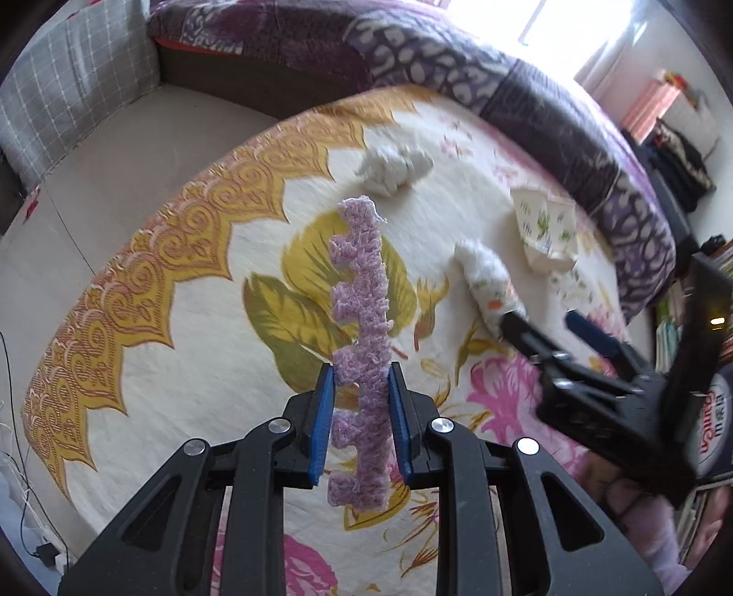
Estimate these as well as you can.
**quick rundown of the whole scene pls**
A gripper with black arms and blue pads is at a fuzzy lilac notched strip above a white floral cloth with a gold patterned border. A crumpled white item, a white printed roll-shaped item and a white floral-patterned piece are also on the cloth, with a second dark gripper on the right. Behind it are a purple patterned cover, a bright window and a pale tiled floor.

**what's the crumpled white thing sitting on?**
It's on the white floral cloth with the gold border.

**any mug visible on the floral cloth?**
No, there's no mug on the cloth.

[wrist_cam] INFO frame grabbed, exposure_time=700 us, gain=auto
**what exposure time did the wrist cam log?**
700 us

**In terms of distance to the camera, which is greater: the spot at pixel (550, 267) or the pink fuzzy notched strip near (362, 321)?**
spot at pixel (550, 267)

